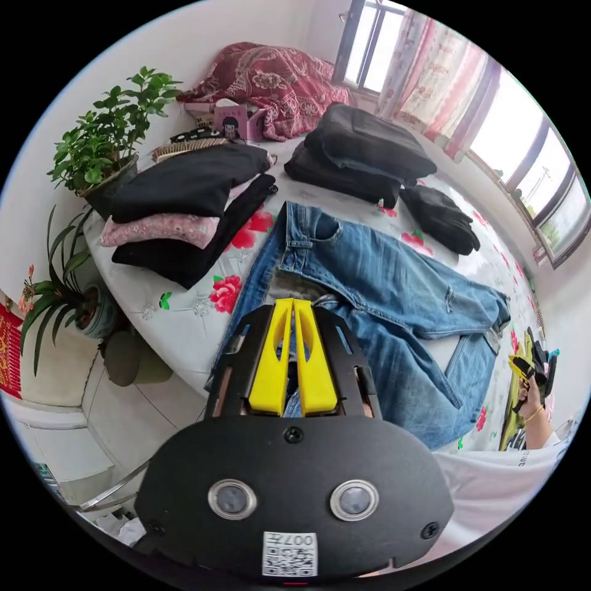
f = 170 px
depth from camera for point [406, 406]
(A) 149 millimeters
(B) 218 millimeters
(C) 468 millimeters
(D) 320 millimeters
(B)

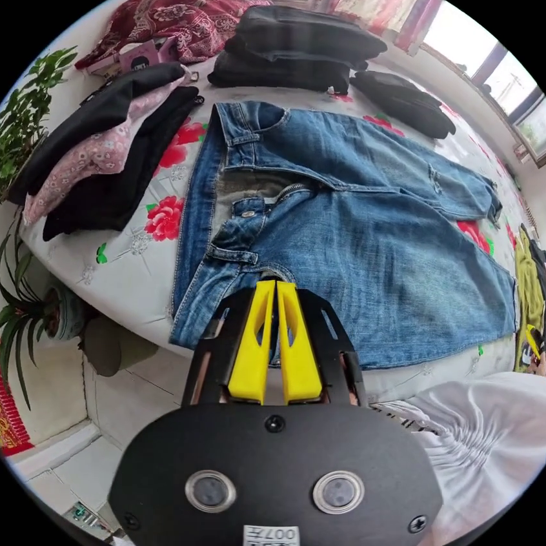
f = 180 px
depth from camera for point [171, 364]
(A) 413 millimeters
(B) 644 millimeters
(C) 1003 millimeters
(C)

